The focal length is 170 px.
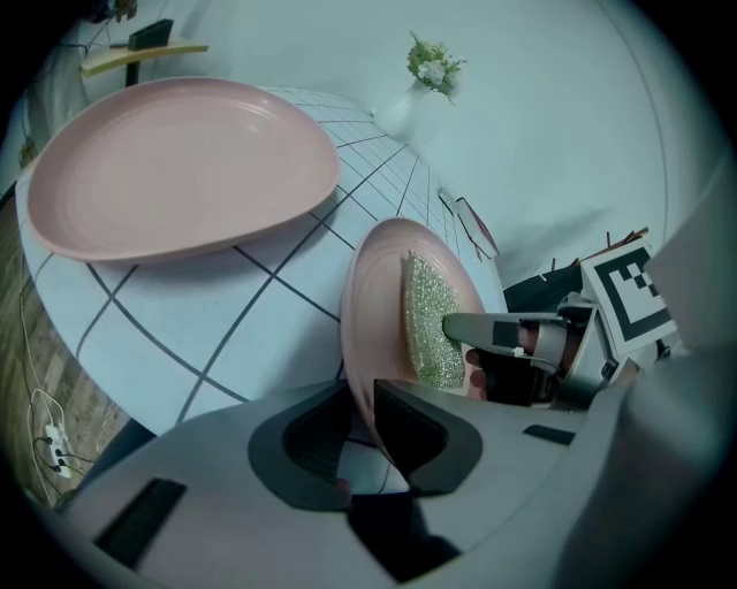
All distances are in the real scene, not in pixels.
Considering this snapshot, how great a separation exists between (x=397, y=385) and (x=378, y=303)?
7.2 centimetres

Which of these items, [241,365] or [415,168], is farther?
[415,168]

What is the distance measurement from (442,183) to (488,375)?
0.806 meters

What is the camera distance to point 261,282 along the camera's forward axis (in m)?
0.098

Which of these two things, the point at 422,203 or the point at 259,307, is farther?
the point at 422,203

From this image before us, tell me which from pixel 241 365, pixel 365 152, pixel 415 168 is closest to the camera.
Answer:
pixel 241 365

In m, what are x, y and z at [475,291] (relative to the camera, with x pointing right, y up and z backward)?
(0.164, 0.006, -0.234)

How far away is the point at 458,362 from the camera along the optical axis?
0.508ft

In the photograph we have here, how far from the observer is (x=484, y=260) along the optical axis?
56.9 centimetres

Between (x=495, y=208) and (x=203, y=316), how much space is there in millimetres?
1116

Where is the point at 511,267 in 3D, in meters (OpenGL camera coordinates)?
(0.959, 0.184, -0.931)

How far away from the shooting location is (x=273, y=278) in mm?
104

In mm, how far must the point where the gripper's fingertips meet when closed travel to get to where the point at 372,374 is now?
18

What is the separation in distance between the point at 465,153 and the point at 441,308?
2.876ft

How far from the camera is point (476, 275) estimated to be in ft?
1.329

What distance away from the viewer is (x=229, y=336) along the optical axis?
0.078 m

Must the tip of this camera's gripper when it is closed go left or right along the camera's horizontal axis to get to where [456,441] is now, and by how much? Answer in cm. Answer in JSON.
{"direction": "right", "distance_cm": 2.3}

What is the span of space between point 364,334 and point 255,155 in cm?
18.4

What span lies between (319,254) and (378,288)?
0.186 ft

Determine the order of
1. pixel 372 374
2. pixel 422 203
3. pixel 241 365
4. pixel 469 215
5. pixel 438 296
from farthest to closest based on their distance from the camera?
1. pixel 469 215
2. pixel 422 203
3. pixel 438 296
4. pixel 372 374
5. pixel 241 365

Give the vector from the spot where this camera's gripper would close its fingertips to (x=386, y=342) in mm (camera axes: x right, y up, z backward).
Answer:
(10, 15, -31)

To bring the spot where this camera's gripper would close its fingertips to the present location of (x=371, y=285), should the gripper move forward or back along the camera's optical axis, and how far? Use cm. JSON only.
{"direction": "forward", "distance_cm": 3.7}

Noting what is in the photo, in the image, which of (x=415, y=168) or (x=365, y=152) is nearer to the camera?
(x=365, y=152)

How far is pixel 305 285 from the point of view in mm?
116

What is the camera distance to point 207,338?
70mm

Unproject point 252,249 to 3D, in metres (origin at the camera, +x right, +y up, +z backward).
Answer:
(-0.073, 0.030, -0.100)

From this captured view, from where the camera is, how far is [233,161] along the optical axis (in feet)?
0.330
